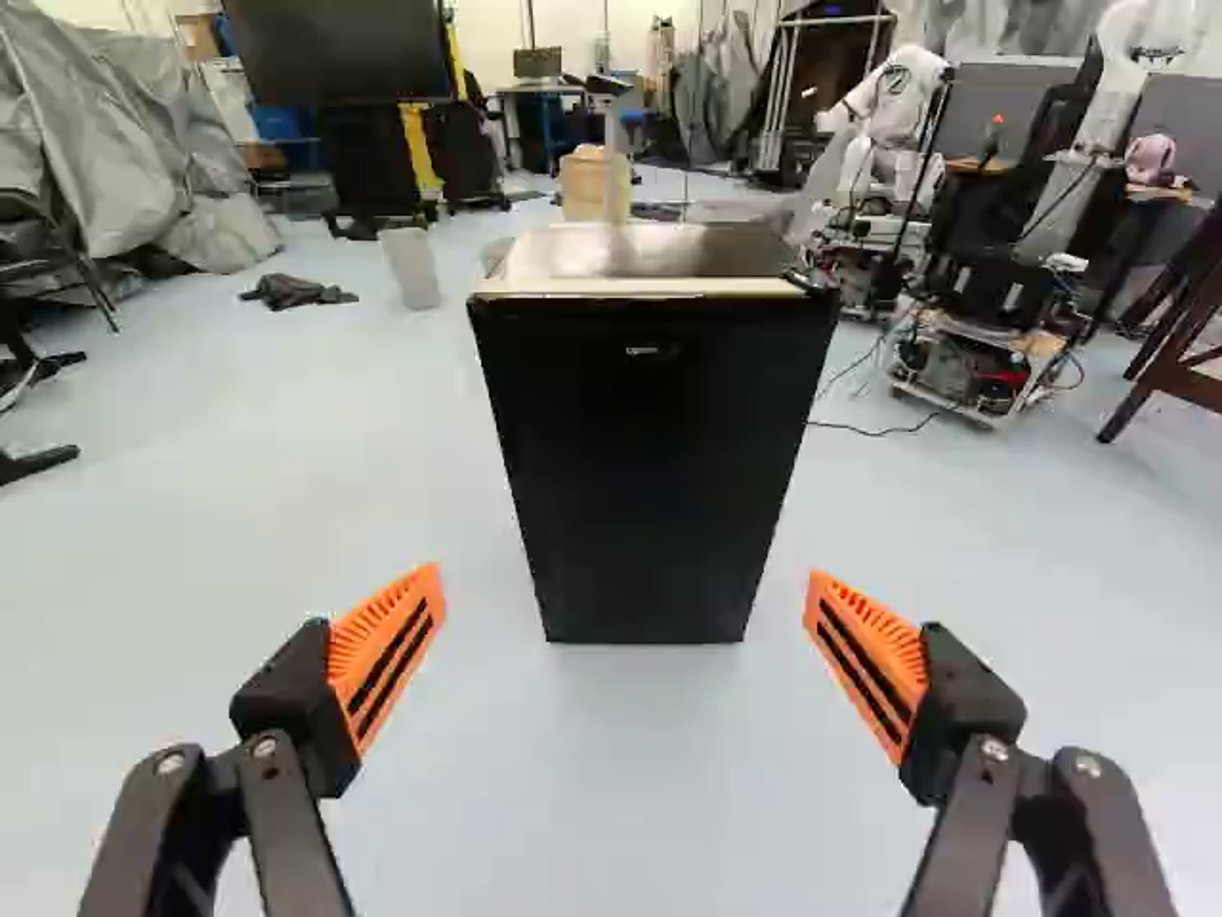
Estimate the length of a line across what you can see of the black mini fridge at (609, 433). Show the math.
Actual span ≈ 45.2 cm
Opposite edges: (499, 433), (802, 433)
Apparent span = 802 − 499 = 303 px
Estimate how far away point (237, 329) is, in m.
2.516
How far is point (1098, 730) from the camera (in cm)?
91.3
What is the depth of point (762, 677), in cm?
100.2
